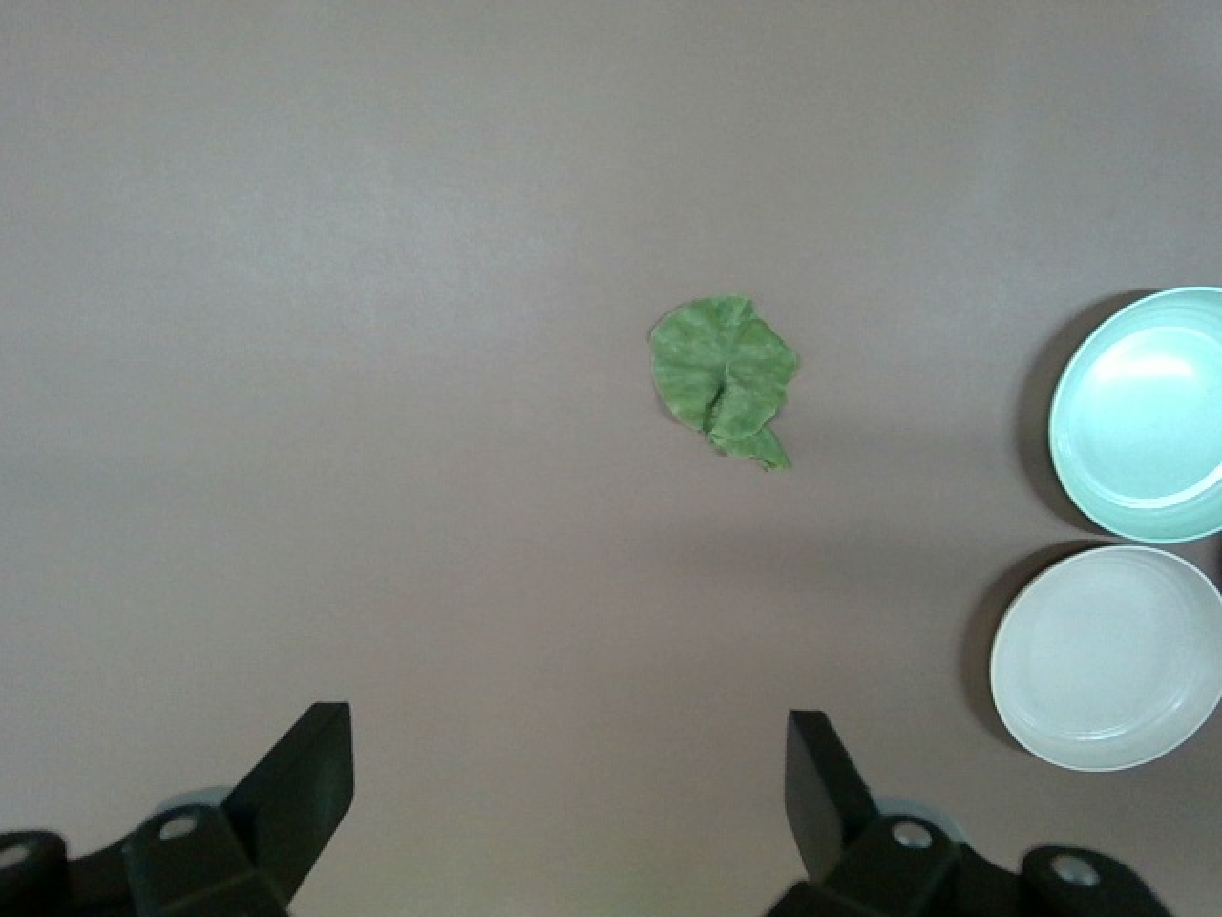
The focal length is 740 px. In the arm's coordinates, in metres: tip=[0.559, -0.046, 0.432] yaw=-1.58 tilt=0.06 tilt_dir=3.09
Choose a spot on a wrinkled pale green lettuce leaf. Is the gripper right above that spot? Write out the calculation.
Wrinkled pale green lettuce leaf: at (722, 367)
Going straight down, the gripper lands at: (606, 465)
Error right in the image ~ 0.091 m
Error up in the image ~ 0.076 m
Image right, in the arm's axes = (cos(yaw), sin(yaw)) = (cos(-1.58), sin(-1.58)) = (-0.009, -1.000)
Image up, in the arm's axes = (-sin(yaw), cos(yaw)) = (1.000, -0.009)
Move = error right * image right + error up * image up = 0.091 * (-0.009, -1.000) + 0.076 * (1.000, -0.009) = (0.075, -0.092) m
New position = tip + move = (0.559, -0.046) + (0.075, -0.092) = (0.634, -0.138) m
Distance to move = sqrt(0.075**2 + (-0.092)**2) = 0.119 m
Lined up (within 0.02 m)? 0.119 >= 0.02, so no
